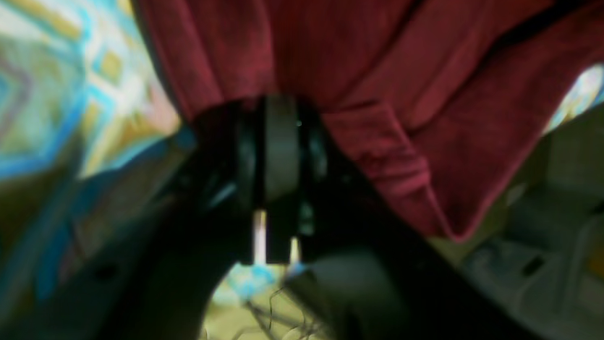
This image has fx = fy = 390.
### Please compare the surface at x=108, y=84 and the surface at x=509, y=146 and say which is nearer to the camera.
The surface at x=108, y=84

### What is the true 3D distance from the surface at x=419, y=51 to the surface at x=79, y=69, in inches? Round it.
4 inches

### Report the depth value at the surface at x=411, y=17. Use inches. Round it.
5 inches

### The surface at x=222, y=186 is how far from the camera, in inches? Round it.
3 inches

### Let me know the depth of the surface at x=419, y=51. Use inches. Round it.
6 inches

